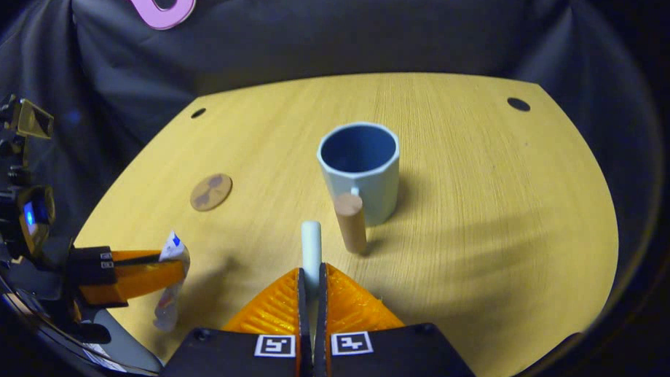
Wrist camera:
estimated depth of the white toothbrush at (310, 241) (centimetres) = 15
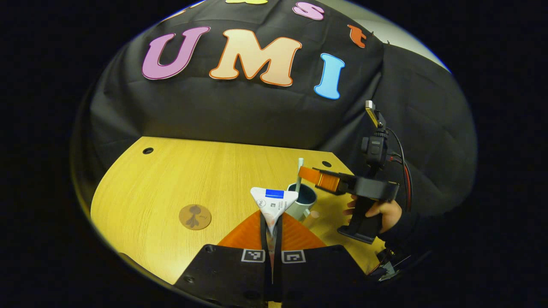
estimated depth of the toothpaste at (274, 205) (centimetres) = 13
